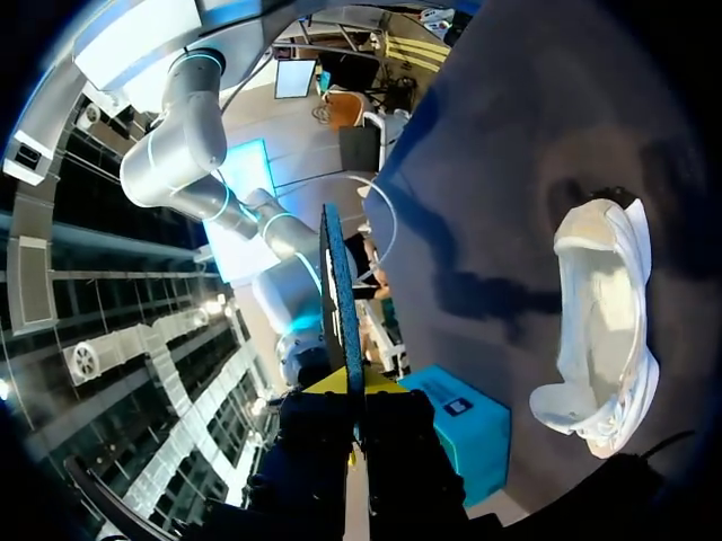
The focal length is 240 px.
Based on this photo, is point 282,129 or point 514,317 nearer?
point 514,317

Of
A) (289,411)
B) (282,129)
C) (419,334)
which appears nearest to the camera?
(289,411)

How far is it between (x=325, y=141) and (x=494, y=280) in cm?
219.4

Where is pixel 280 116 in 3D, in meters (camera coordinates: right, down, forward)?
(-0.801, -1.632, 1.948)

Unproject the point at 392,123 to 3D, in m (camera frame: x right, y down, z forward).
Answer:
(0.208, -0.954, 1.262)

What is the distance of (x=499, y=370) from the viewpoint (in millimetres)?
386

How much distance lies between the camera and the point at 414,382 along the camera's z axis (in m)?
0.632

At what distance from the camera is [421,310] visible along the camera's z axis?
2.352 feet

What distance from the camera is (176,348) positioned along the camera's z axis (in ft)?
13.451

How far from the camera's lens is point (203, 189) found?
0.396m

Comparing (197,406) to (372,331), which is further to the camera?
(197,406)

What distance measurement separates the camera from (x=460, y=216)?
402 mm

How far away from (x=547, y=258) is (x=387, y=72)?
229.1cm

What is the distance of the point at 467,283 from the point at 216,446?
656.1cm

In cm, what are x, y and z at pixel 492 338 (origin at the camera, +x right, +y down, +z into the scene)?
(25.5, 12.0, 39.4)

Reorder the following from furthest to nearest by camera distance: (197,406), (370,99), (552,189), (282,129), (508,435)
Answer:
(197,406) > (282,129) > (370,99) > (508,435) > (552,189)

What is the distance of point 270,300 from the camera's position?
360 mm

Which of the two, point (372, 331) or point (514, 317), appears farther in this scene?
point (372, 331)

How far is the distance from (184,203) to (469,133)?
0.535 meters

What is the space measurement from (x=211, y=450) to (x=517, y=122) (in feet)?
21.831

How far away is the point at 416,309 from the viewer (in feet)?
2.474

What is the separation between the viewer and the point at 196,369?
4.596m

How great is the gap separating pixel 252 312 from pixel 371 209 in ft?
5.797
